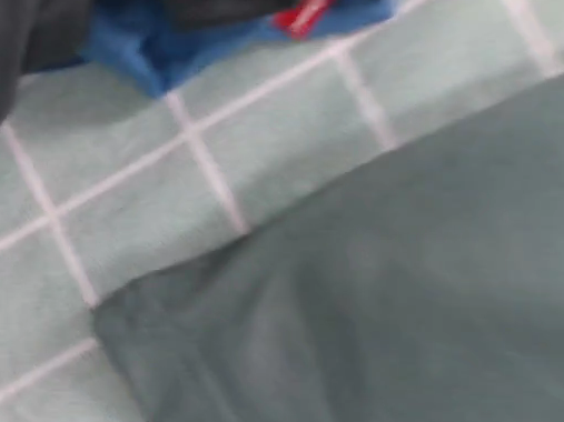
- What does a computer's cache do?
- It keeps frequently used data close at hand so it can be accessed faster.
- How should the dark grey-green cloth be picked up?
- Pinch it gently at its corner or along its free edge and lift slowly.
- Less than 47 cm between the lens and the red tag seen at (313,8)? Write 1 for yes and 0 for no.
- 1
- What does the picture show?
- A dark grey-green cloth lies on a pale green surface with a grid of light lines, with blue fabric and a bit of red at the top.
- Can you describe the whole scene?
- A large piece of dark grey-green fabric covers the lower right of a pale green surface marked with light pinkish lines. At the top there is some blue fabric with a small red piece, next to dark shapes at the edge. The image is somewhat blurry.
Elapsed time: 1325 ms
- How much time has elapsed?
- 1325 ms
- In this picture, how far from the camera is point (550,280)?
- The depth of point (550,280) is 26.6 cm.
